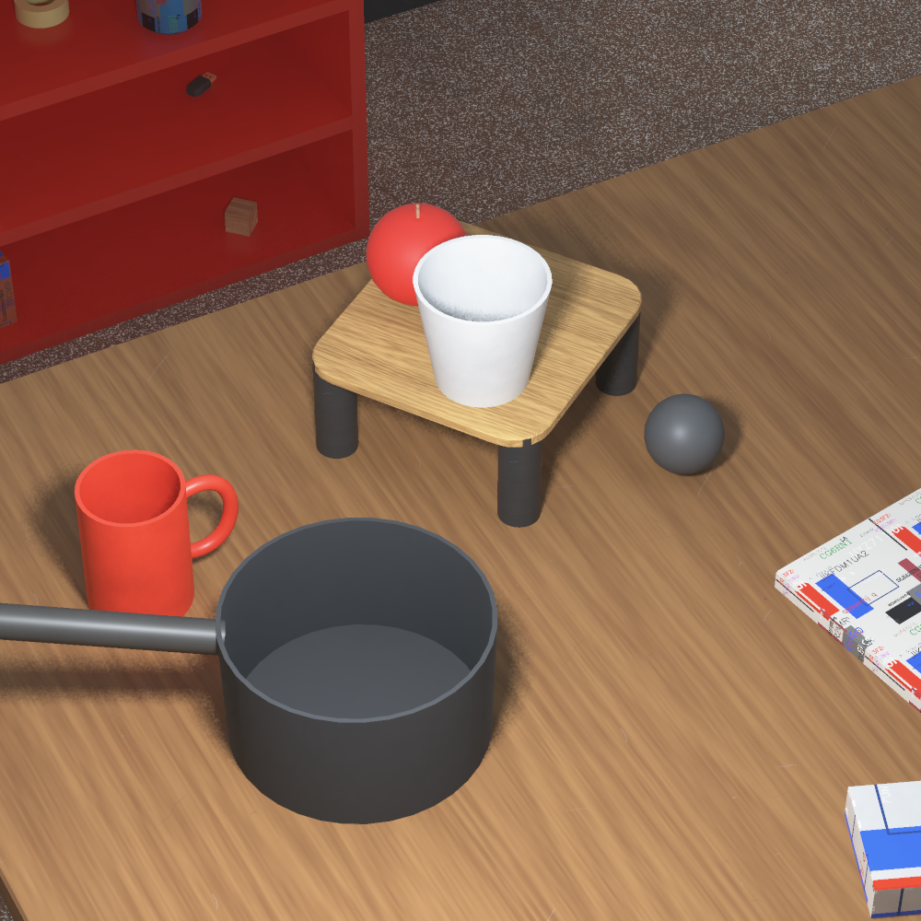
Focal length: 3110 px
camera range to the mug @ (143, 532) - 1.93m
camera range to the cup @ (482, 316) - 2.05m
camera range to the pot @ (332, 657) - 1.97m
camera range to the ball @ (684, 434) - 2.06m
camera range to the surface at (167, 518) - 1.93m
